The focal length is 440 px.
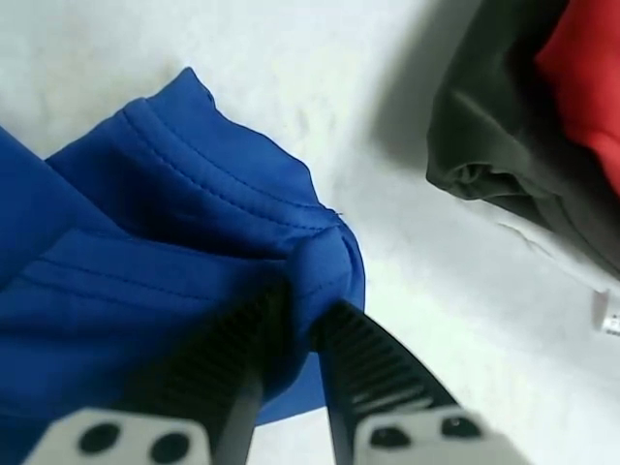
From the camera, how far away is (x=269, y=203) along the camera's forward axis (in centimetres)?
14.1

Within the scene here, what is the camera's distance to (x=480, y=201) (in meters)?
0.179

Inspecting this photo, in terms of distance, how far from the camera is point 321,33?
7.10 inches

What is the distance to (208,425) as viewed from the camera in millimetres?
80

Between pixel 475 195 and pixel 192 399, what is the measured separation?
11.6 cm

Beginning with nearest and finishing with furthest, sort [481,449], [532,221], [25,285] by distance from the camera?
[481,449]
[25,285]
[532,221]

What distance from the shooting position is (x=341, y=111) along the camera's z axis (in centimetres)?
17.8

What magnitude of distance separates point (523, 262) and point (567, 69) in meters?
0.081

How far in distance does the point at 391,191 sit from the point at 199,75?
0.089 m

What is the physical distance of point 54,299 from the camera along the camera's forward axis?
12.6cm

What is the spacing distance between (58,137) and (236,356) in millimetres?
118

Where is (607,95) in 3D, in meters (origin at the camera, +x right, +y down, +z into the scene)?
(0.081, -0.035, 0.118)

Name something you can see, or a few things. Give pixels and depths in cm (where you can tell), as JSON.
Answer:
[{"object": "dark shirt", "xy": [504, 126], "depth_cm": 13.3}, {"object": "red shirt", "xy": [591, 68], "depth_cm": 12.1}, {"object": "blue shirt", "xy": [145, 242]}]

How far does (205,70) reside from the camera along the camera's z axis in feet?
0.569

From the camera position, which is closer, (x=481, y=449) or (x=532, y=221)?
(x=481, y=449)

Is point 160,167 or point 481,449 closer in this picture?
point 481,449

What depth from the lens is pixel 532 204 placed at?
0.510 feet

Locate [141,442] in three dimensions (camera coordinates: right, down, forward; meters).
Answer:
(-0.026, 0.035, 0.072)
